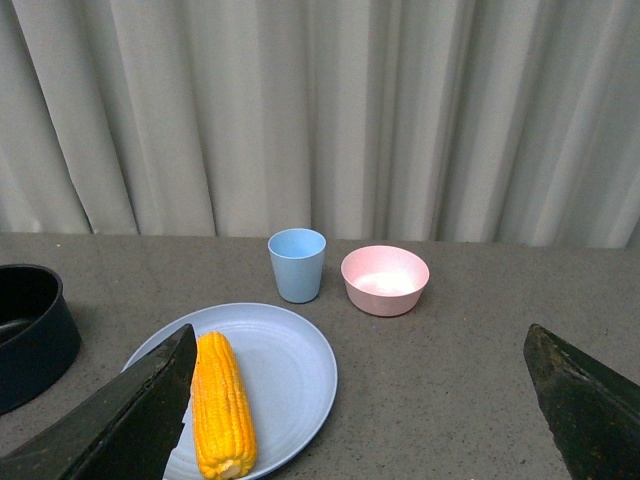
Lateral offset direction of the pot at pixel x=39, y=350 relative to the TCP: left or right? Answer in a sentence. To bring the tool in line with the pot at pixel x=39, y=350, nudge it left.
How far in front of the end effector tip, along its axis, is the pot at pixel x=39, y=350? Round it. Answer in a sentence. The forward offset of the pot at pixel x=39, y=350 from the gripper's fingertips along the gripper's pointing direction is 22 centimeters.
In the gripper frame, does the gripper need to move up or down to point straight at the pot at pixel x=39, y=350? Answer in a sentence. In the end effector's frame, the vertical direction toward the pot at pixel x=39, y=350 is down.
